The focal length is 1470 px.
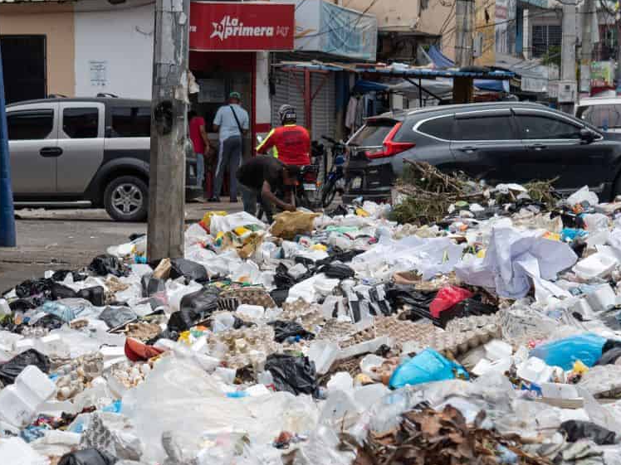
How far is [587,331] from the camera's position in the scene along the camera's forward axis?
8.53 m

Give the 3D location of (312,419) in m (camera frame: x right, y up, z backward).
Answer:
(0.01, -0.81, -6.38)

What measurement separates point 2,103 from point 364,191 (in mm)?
5141

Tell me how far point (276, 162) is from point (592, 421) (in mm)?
11351

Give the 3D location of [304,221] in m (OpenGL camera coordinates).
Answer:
(-0.06, 0.10, -14.59)

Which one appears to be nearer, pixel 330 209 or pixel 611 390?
pixel 611 390

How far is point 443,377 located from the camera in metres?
7.15

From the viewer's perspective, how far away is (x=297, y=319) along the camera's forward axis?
9623 millimetres

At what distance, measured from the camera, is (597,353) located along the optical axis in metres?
7.79

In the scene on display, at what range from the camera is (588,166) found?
19425 mm

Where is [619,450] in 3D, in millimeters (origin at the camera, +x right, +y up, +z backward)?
(1127, -799, -5457)

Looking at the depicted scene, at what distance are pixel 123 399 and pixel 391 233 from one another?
7787mm

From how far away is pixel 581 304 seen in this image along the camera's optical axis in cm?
978

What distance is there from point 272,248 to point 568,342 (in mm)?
5898

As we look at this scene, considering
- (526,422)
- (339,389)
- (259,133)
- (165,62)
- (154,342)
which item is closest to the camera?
(526,422)

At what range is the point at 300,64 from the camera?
29399 mm

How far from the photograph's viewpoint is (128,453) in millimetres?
5971

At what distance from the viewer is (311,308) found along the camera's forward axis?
9.99m

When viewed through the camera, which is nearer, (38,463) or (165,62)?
(38,463)

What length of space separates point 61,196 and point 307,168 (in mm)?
4110

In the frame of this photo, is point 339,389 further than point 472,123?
No

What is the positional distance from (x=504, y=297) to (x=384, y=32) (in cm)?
2989

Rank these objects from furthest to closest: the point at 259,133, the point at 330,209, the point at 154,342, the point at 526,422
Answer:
1. the point at 259,133
2. the point at 330,209
3. the point at 154,342
4. the point at 526,422
